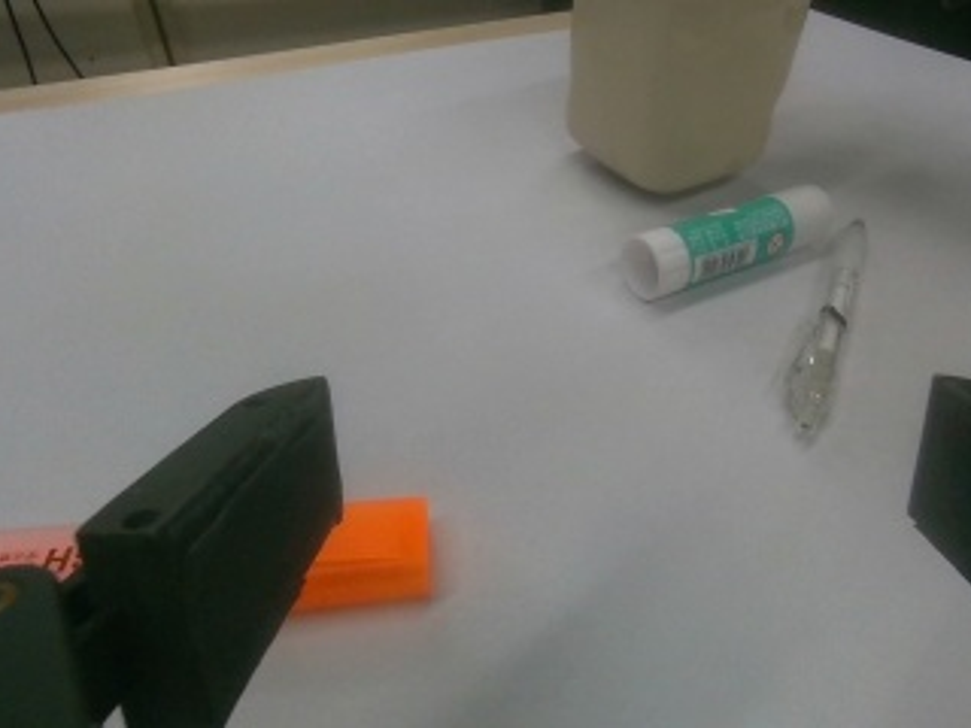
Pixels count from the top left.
Distance, the glue stick at x=714, y=244 to the pen at x=808, y=383? Answer in centimetres. around 7 centimetres
Give me the range from the camera to the pen at x=808, y=383. Answer in centimetres. around 22 centimetres
Tell me the distance from the camera to the glue stick at x=714, y=244. Answer in centimetres. around 25 centimetres
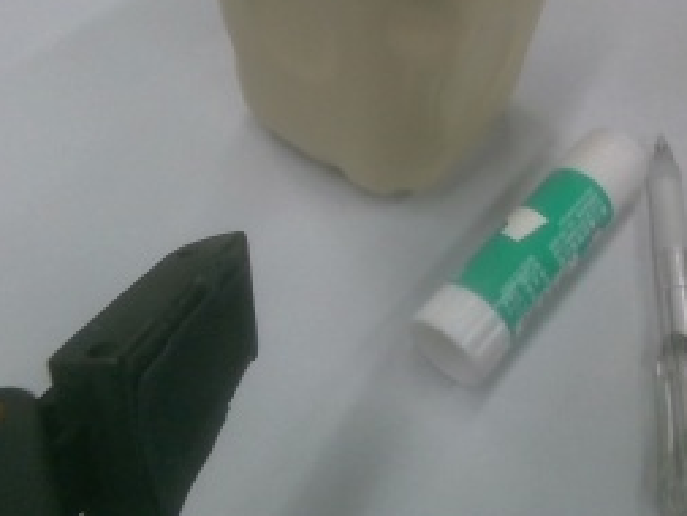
Give me the range from the camera to the glue stick at x=471, y=321. Answer in centimetres. around 16 centimetres
